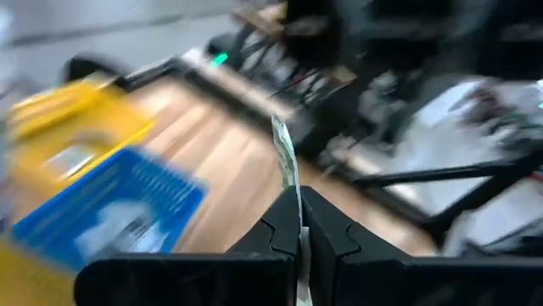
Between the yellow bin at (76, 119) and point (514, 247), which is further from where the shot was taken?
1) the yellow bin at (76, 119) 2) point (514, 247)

2) point (514, 247)

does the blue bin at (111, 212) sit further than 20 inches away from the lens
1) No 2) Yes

1) No

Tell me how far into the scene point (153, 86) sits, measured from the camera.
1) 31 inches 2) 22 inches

2) 22 inches

